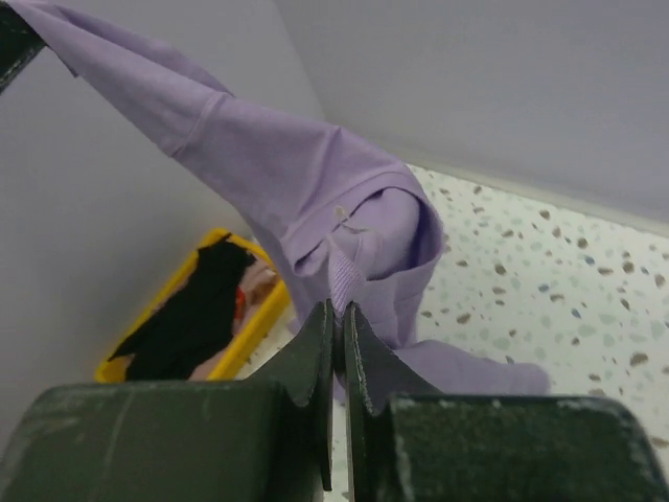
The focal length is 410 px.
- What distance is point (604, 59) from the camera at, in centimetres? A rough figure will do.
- ~49 centimetres.
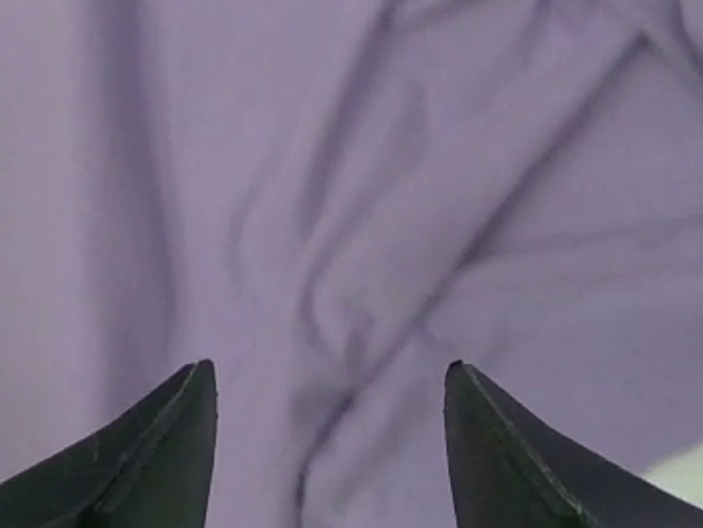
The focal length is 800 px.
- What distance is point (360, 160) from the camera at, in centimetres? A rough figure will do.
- ~29 centimetres.
